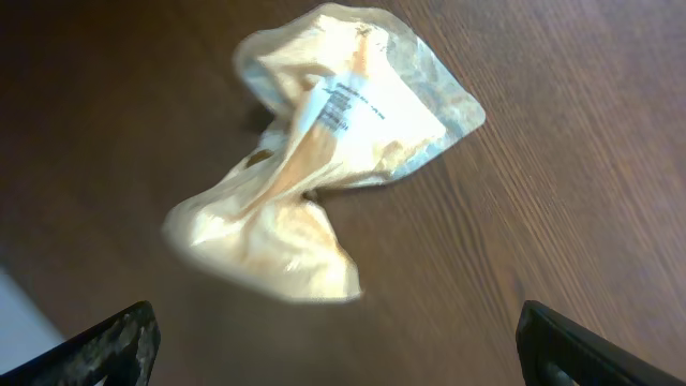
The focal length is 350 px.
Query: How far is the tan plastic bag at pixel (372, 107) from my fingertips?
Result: Measured at the fingertips, my distance to the tan plastic bag at pixel (372, 107) is 4.6 in.
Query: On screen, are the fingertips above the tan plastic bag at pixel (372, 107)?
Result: No.
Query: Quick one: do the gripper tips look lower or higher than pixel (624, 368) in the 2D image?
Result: In the 2D image, the gripper tips appear higher than pixel (624, 368).
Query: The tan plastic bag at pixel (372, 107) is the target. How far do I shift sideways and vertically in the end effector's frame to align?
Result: In the gripper's frame, pointing the fingers straight at the tan plastic bag at pixel (372, 107) calls for a shift of 0.6 in right and 1.4 in up.
